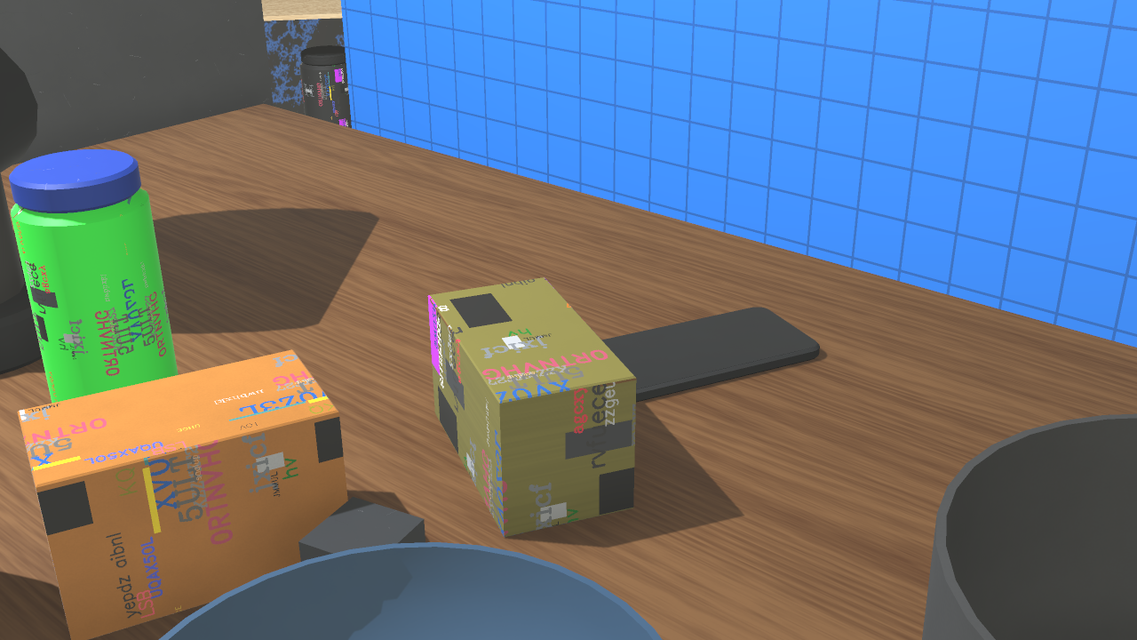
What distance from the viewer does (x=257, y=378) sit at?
0.54 metres

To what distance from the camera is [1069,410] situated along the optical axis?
2.202 feet

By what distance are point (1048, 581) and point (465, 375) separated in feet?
0.91

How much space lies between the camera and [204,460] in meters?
0.49

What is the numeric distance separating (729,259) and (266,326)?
1.097ft

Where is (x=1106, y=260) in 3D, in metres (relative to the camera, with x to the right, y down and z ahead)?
(0.392, -0.044, 0.868)

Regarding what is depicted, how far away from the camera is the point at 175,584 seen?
510mm

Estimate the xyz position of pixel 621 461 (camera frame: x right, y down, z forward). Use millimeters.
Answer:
(25, 68, 571)

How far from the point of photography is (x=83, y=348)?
2.007ft

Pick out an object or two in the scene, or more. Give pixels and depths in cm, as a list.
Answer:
- box (181, 486): 49.4 cm
- phone (710, 350): 72.3 cm

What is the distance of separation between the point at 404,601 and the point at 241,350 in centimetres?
32.7

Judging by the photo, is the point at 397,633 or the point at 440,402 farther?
the point at 440,402

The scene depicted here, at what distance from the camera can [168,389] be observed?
1.751 feet

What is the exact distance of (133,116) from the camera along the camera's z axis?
45.90 inches

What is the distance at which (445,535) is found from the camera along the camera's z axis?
0.57m

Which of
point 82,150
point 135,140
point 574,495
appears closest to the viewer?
point 574,495

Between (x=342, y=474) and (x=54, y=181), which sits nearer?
(x=342, y=474)

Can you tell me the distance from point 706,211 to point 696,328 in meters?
0.36
